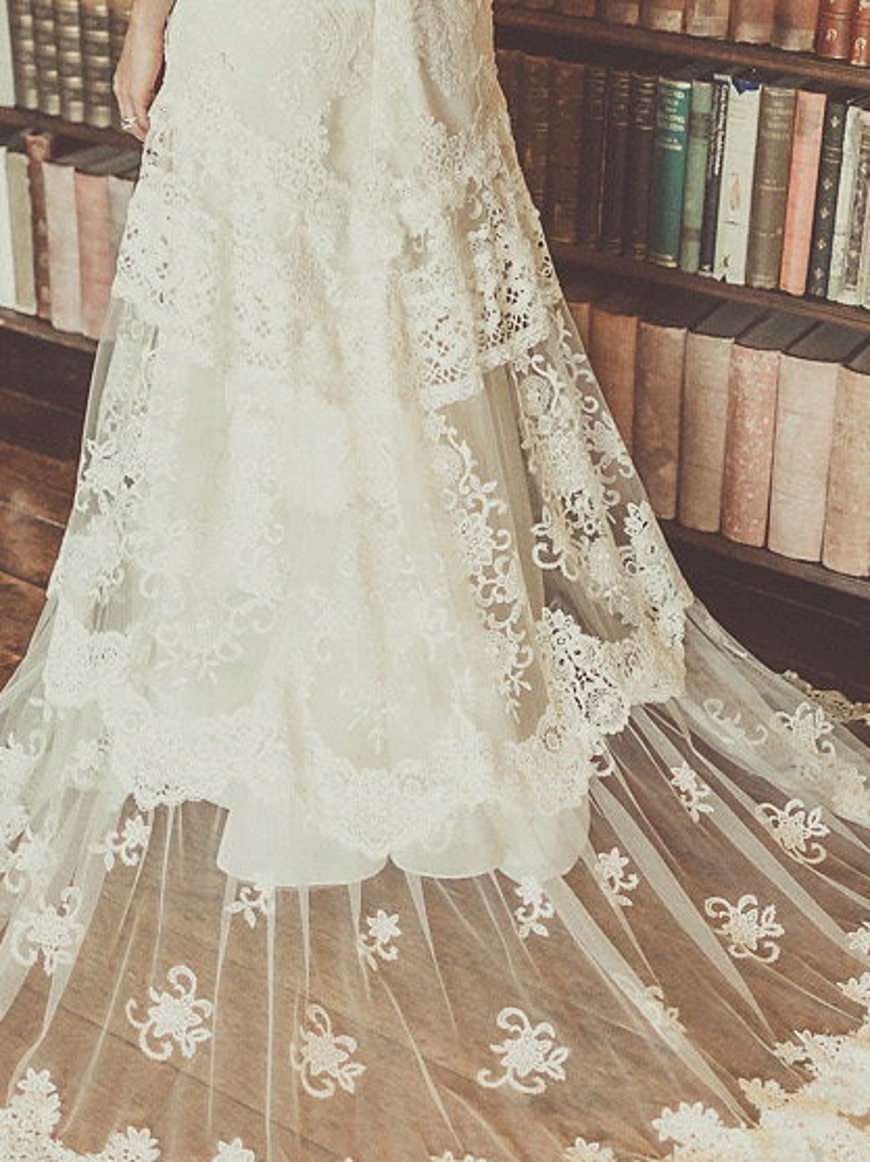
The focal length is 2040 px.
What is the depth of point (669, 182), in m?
2.576
